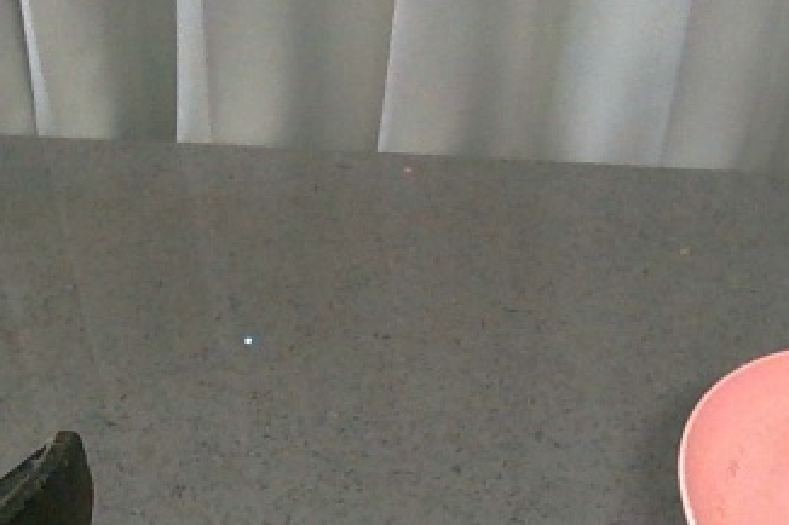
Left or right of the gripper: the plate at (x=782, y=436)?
Hmm, right.
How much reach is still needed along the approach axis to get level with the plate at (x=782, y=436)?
The plate at (x=782, y=436) is 27.8 centimeters ahead.
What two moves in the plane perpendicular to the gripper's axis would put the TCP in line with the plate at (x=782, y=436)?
Shift 18.2 centimeters to the right and 22.7 centimeters down.
